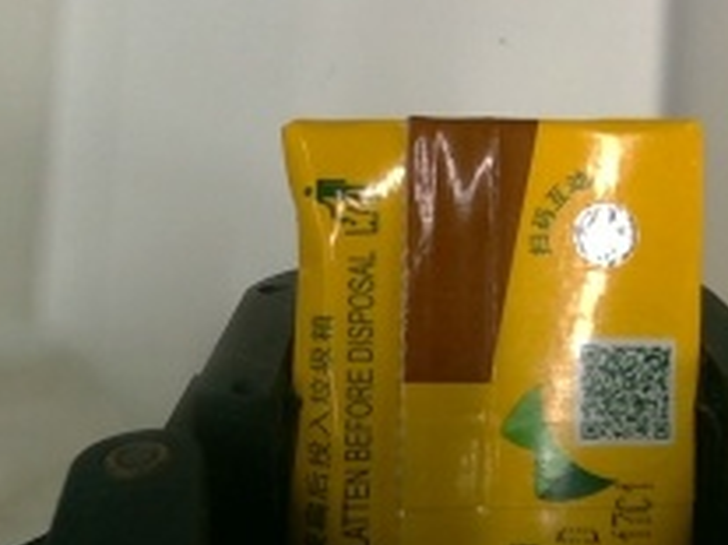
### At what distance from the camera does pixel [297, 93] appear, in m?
Approximately 0.217 m.

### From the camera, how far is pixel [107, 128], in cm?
Approximately 21.9 cm.

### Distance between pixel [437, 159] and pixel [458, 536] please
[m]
Approximately 0.035 m.

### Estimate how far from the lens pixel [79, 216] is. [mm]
Approximately 217 mm.

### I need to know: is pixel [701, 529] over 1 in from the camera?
Yes.

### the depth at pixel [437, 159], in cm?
Approximately 6.9 cm.

